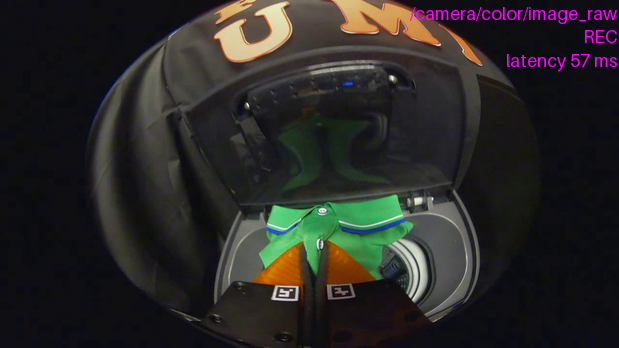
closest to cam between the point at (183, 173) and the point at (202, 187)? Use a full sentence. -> Weighing the point at (183, 173) against the point at (202, 187) for camera distance, the nearer is the point at (183, 173).
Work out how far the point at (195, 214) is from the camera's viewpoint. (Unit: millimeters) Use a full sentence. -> The camera depth at the point at (195, 214) is 493mm.
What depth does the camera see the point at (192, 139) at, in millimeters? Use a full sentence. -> The distance from the camera to the point at (192, 139) comes out to 465mm.
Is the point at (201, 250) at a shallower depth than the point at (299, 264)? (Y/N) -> N.
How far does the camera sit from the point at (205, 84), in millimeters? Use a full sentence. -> The camera sees the point at (205, 84) at a depth of 405mm.
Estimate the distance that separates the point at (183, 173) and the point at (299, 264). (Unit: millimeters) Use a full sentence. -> As the crow flies, the point at (183, 173) to the point at (299, 264) is 626mm.
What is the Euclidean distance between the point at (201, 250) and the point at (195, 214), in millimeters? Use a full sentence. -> The segment joining the point at (201, 250) and the point at (195, 214) has a length of 185mm.
